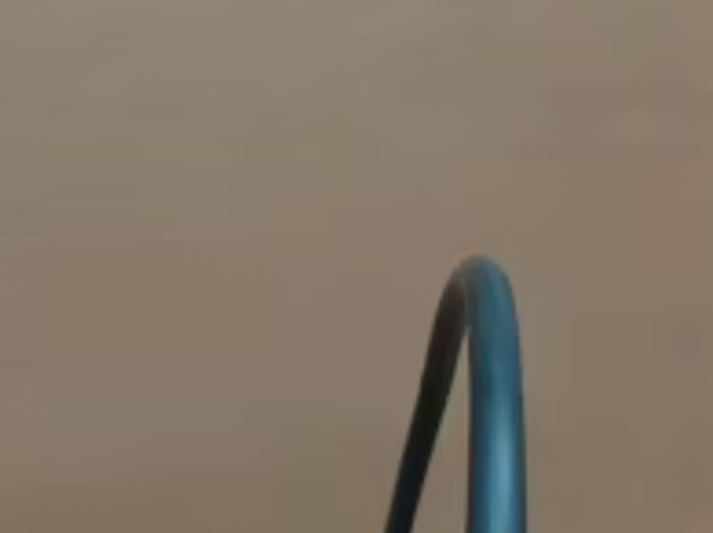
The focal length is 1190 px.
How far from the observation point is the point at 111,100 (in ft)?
1.57

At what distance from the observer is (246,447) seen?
57.8cm

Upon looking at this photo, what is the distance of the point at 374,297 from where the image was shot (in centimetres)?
54.4

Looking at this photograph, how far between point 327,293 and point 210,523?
0.14 metres

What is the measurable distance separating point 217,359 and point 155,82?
0.14 metres

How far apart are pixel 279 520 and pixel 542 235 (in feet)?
0.66

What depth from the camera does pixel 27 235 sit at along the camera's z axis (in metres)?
0.51

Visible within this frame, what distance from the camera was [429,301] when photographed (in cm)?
55.0

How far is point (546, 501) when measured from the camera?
62.8 centimetres

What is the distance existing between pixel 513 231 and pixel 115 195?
17.2cm

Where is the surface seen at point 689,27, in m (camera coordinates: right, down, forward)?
(0.141, -0.101, 0.496)

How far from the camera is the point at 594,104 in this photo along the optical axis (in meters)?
0.51

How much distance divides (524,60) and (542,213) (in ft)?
0.25

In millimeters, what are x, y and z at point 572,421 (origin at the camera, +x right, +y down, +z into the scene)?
(112, 80, 602)

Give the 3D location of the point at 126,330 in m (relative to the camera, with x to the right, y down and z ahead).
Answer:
(-0.098, 0.029, 0.534)

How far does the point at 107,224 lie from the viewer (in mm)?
506

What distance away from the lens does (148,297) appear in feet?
1.73
